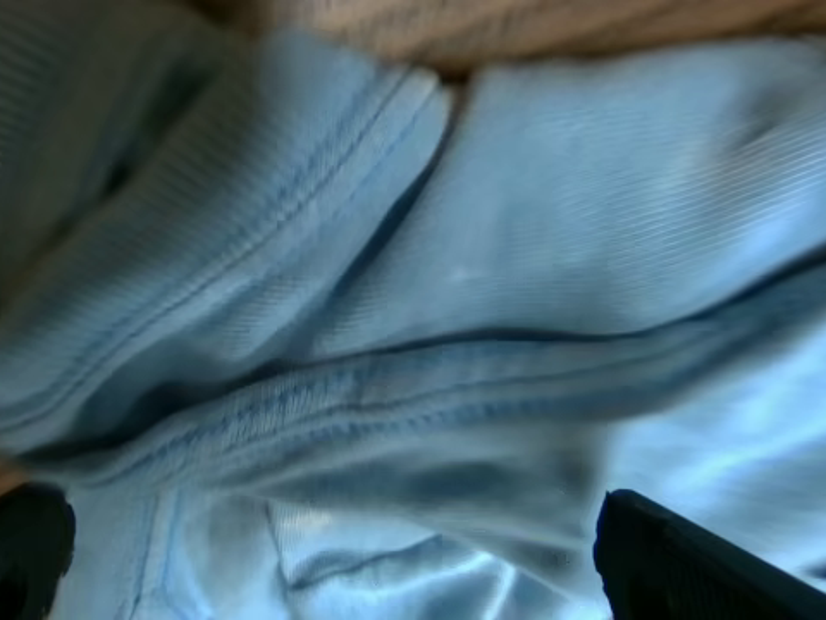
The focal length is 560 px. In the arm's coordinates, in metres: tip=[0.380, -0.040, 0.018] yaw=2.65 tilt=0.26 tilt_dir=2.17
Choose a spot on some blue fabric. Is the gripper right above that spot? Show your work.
Blue fabric: pixel (345, 319)
Spot straight below the gripper: (305, 422)
Gap right in the picture ≈ 0.009 m
Gap up in the picture ≈ 0.022 m
Picture right, in the arm's axes = (cos(yaw), sin(yaw)) = (cos(2.65), sin(2.65)) = (-0.882, 0.472)
Picture up, in the arm's axes = (-sin(yaw), cos(yaw)) = (-0.472, -0.882)
Move = gap right · picture right + gap up · picture up = 0.009 · (-0.882, 0.472) + 0.022 · (-0.472, -0.882) = (-0.018, -0.015) m
Goal = tip + move = (0.380, -0.040) + (-0.018, -0.015) = (0.362, -0.055) m
Length of the move = √((-0.018)² + (-0.015)²) = 0.023 m
Lined up (within 0.02 m)? 0.023 ≥ 0.02, so no
